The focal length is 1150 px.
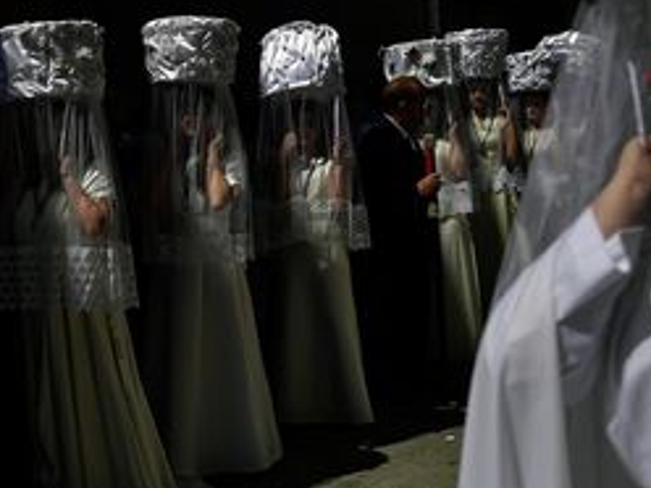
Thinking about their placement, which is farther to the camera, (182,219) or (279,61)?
(279,61)

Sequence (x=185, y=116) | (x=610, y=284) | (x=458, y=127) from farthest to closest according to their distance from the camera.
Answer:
(x=458, y=127), (x=185, y=116), (x=610, y=284)

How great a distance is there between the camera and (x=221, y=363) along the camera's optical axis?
19.4 ft

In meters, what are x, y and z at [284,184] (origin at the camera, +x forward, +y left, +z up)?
(6.79, 0.24, 0.35)

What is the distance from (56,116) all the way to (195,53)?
1.12m

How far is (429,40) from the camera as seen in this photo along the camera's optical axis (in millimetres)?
8444

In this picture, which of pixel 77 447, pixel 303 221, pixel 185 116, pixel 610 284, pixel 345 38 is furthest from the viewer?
pixel 345 38

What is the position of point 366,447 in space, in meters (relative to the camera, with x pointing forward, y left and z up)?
(6.50, -0.22, -1.13)

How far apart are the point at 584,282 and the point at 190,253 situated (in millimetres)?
4058

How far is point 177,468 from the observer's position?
5.72 meters

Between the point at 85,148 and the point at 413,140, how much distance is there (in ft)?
11.4

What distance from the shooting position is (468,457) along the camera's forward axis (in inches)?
76.1

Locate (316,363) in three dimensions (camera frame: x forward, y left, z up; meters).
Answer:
(7.02, 0.06, -0.72)

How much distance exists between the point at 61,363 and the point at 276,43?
2.79m

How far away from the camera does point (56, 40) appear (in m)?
4.73

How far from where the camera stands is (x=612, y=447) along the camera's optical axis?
1888 mm

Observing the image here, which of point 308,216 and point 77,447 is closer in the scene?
point 77,447

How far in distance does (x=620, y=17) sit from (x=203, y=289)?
4230 millimetres

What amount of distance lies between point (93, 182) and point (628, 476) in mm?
3297

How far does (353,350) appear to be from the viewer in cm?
693

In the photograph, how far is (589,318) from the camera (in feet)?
5.93

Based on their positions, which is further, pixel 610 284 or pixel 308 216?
pixel 308 216

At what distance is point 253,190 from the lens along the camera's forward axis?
6.87m
